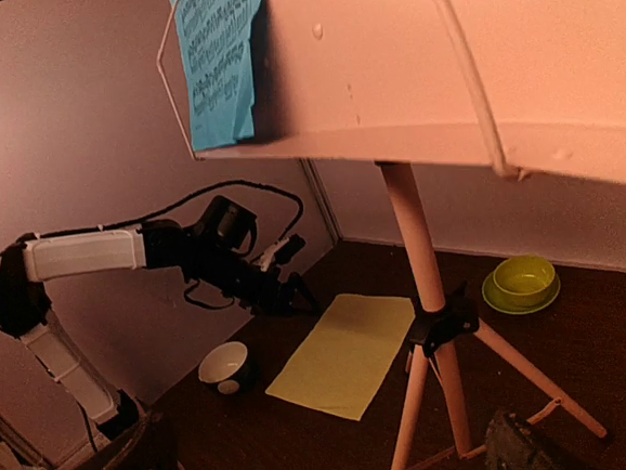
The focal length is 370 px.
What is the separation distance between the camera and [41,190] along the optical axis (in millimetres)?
590

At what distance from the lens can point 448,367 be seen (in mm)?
290

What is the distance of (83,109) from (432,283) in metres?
0.740

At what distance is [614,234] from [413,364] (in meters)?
0.553

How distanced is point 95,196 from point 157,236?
324 millimetres

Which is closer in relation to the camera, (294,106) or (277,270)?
(294,106)

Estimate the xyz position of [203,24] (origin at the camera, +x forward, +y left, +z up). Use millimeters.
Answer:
(237, 83, 158)

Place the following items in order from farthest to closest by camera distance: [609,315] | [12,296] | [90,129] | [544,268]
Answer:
[90,129] > [544,268] > [609,315] > [12,296]

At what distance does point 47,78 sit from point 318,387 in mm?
806

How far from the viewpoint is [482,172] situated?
0.680 m

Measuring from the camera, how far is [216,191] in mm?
865

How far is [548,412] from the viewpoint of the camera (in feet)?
0.935

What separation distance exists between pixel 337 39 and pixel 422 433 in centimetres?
50.0

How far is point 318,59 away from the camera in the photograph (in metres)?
0.145

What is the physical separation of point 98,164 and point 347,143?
2.308 ft

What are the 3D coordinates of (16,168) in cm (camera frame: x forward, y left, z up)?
(55.0, 58.0, 13.2)

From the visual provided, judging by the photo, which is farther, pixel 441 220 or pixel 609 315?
pixel 441 220

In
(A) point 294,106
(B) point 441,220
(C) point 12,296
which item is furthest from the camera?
(B) point 441,220

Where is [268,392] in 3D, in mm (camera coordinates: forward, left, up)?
(636, 85, -291)

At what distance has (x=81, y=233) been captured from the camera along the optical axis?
17.44 inches

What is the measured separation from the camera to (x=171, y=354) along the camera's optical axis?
2.625ft

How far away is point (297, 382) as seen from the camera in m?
0.634
